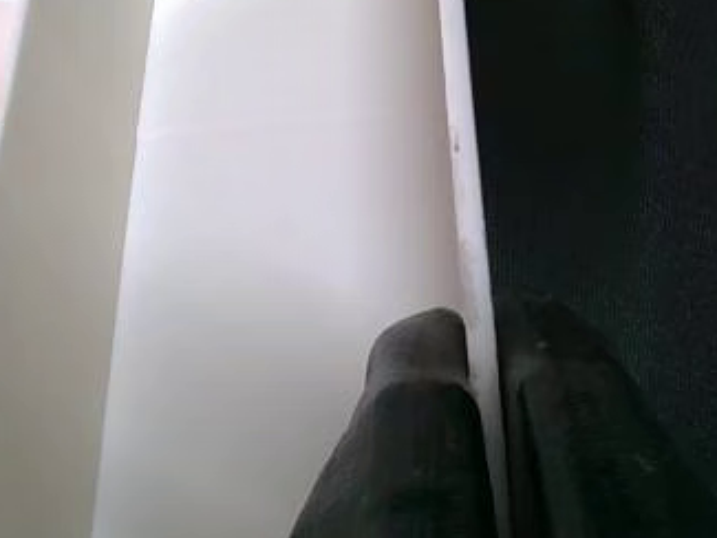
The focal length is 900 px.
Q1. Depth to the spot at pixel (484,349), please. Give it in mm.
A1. Depth: 80 millimeters.

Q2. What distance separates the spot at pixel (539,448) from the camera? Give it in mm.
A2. Roughly 68 millimeters.

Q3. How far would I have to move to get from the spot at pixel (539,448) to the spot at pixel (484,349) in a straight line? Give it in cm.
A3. Close to 1.4 centimeters.

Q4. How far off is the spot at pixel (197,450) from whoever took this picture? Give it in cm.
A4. About 14.5 centimeters.

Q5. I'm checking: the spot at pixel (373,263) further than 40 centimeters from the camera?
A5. nope

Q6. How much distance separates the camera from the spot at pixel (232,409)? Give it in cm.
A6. 14.7 centimeters, roughly.

